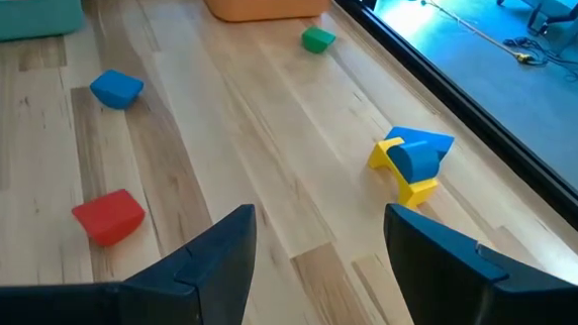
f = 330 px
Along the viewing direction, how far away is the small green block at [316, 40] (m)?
Roughly 0.429 metres.
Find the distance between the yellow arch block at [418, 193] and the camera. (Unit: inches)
Roughly 11.1 inches.
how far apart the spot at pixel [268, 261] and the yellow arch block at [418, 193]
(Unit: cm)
Roughly 14.1 centimetres.
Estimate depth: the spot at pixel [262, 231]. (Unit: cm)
Roughly 26.5 centimetres.
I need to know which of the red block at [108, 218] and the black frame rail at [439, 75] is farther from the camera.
The black frame rail.
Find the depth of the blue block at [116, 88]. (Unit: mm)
Roughly 315 millimetres.
